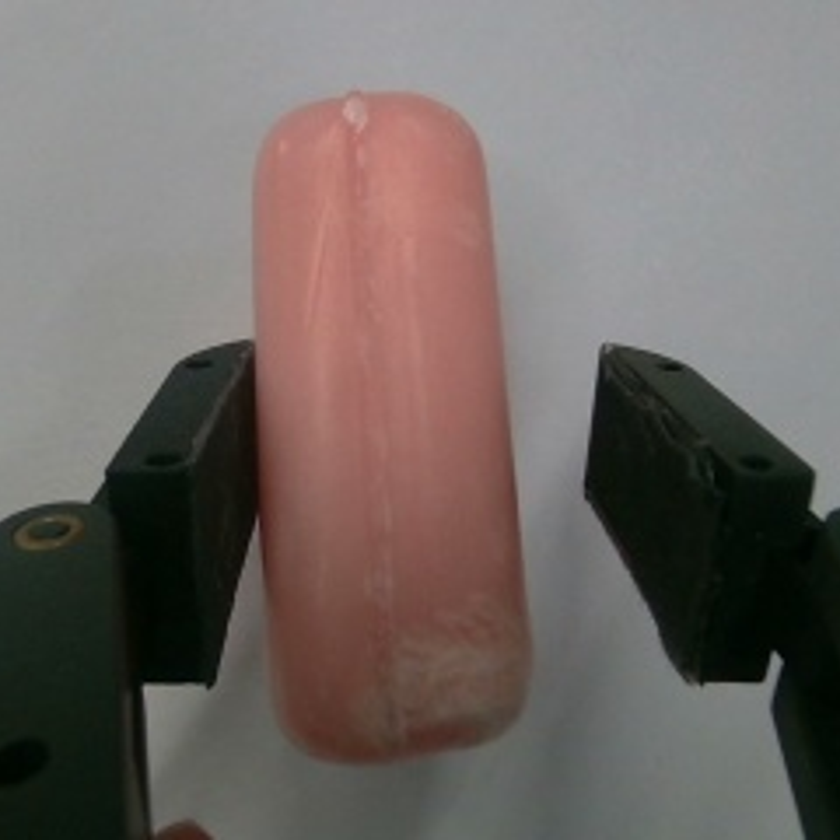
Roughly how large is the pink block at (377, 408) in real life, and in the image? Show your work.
Physical size ~ 7.7 cm
Opposite edges: (349, 96), (410, 754)
Apparent size = sqrt((410 - 349)**2 + (754 - 96)**2) = 661 px
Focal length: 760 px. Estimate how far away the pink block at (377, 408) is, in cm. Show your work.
Distance = focal length * physical size / apparent size = 760 * 7.7 / 661 = 8.9 cm
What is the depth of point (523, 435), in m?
0.140
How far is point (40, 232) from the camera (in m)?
0.141
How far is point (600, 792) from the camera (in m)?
0.130
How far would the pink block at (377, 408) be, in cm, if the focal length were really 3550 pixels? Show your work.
Distance = focal length * physical size / apparent size = 3550 * 7.7 / 661 = 41.4 cm
